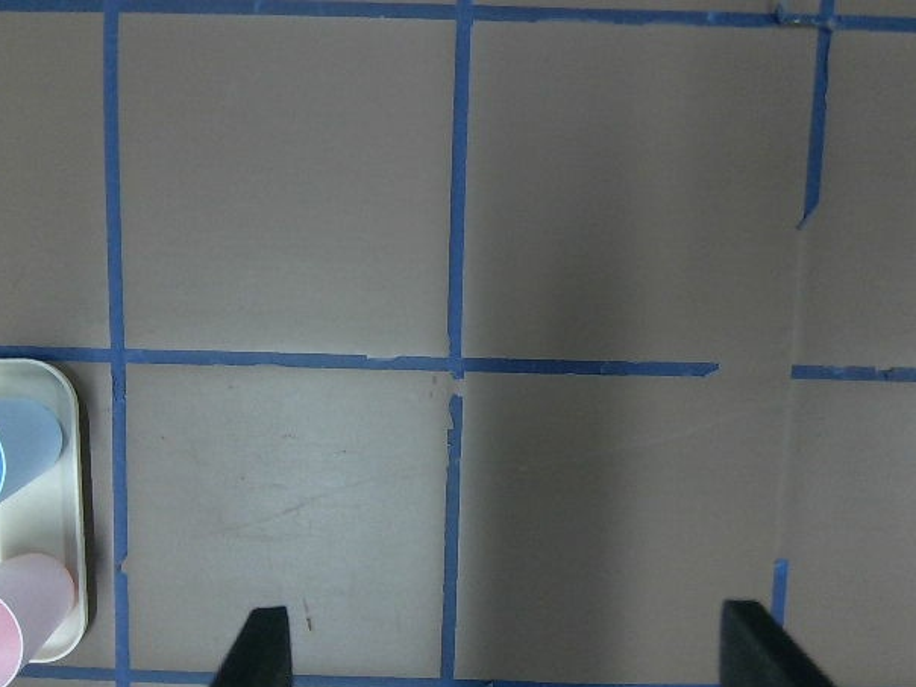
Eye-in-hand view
- distance from camera to the cup seen at (12,602), in cm?
= 43.4
- Do you need to move left to be aligned with the cup seen at (12,602)?
= yep
